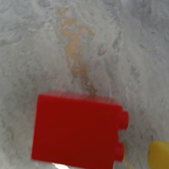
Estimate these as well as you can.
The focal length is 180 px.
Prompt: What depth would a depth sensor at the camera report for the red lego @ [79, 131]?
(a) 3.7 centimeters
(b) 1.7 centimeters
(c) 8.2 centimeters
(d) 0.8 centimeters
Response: c

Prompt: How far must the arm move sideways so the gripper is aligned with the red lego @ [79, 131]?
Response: 0.3 centimeters right.

